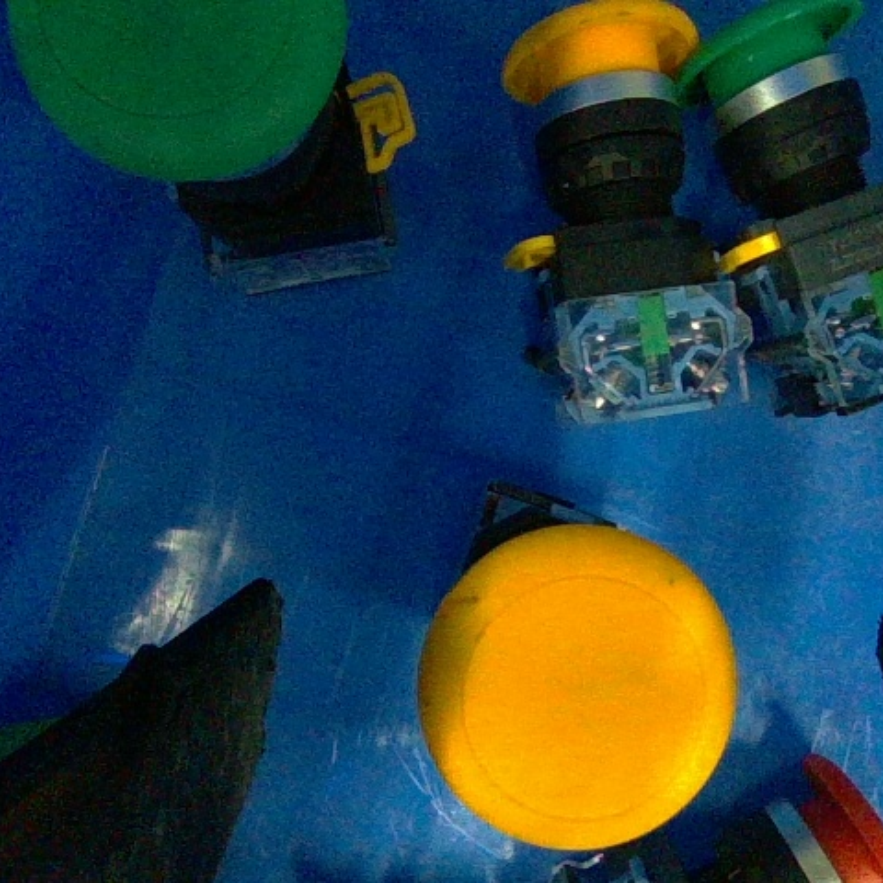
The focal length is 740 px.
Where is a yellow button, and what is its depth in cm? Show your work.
Pixel: (578, 687)
Edge pixels: (475, 814), (680, 561)
Size in pixels = √((680 - 475)² + (814 - 561)²) = 326 px
Real size ≈ 3.7 cm
Depth = focal length · real size / size in pixels = 740 · 3.7 / 326 = 8.4 cm
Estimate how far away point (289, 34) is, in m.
0.085
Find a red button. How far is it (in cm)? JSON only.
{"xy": [821, 830], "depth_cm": 13.9}
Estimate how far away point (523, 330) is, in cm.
16.3
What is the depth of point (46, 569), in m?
0.148
